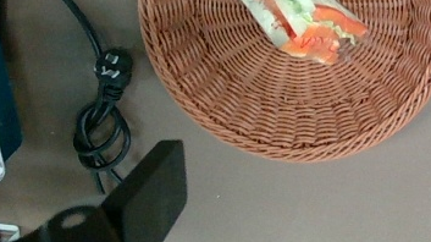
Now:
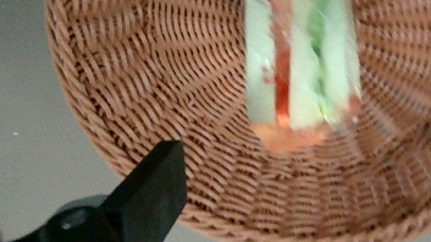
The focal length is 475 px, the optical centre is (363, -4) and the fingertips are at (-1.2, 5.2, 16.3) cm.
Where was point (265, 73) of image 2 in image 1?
[273, 25]
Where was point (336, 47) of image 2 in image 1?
out of view
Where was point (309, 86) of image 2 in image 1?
[293, 14]
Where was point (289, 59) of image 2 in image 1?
[280, 11]
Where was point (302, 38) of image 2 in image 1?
out of view
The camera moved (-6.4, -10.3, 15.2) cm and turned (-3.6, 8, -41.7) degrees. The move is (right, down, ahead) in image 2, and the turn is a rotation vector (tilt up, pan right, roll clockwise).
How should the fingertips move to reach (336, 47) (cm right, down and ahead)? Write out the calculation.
Match in image 1: out of view, so can't triangulate
Depth by eye ≈ 23.0 cm
Right of the camera = (x − centre x) × depth ÷ focal length = (336 − 363) × 23.0 ÷ 475 = -1.3 cm
Down from the camera = (y − centre y) × depth ÷ focal length = (47 − (-4)) × 23.0 ÷ 475 = 2.5 cm
From the fingertips = (right, down, depth) − fingertips = (-1.3, 2.5, 23.0) − (-1.2, 5.2, 16.3) = (-0.1, -2.7, 6.7) cm
Between the fingers? no
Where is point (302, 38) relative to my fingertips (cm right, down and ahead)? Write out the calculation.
Match in image 1: out of view, so can't triangulate
Depth by eye ≈ 22.7 cm
Right of the camera = (x − centre x) × depth ÷ focal length = (302 − 363) × 22.7 ÷ 475 = -2.9 cm
Down from the camera = (y − centre y) × depth ÷ focal length = (38 − (-4)) × 22.7 ÷ 475 = 2.0 cm
From the fingertips = (right, down, depth) − fingertips = (-2.9, 2.0, 22.7) − (-1.2, 5.2, 16.3) = (-1.7, -3.2, 6.4) cm
Between the fingers? no
